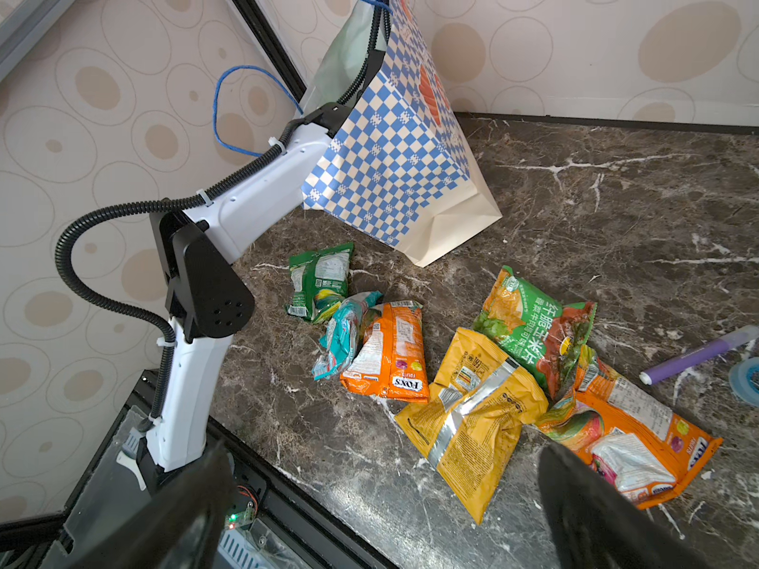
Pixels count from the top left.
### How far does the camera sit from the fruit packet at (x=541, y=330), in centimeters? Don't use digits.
Forty-two centimetres

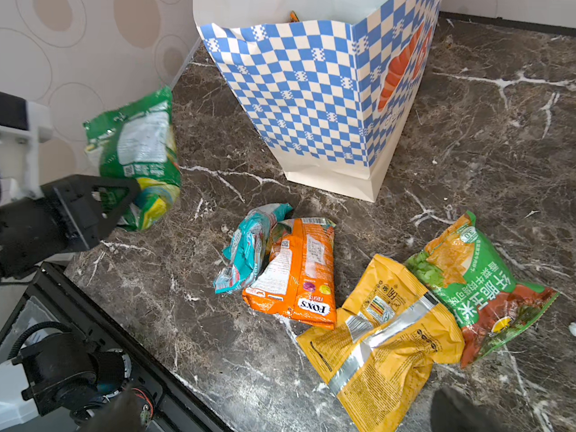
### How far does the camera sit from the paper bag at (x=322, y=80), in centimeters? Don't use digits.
Twenty-seven centimetres

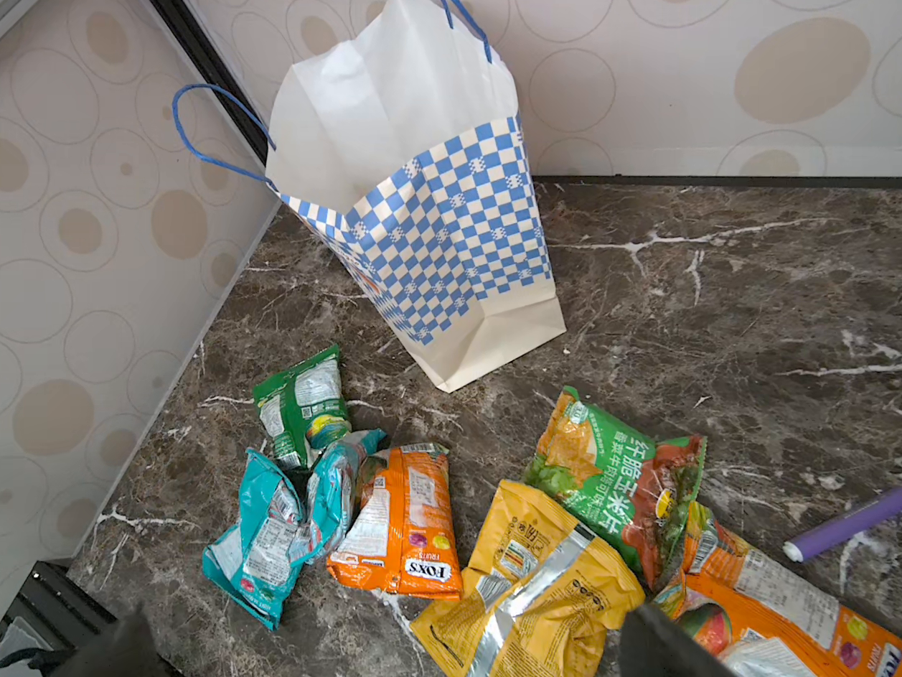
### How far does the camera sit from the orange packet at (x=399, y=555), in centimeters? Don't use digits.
Forty-six centimetres

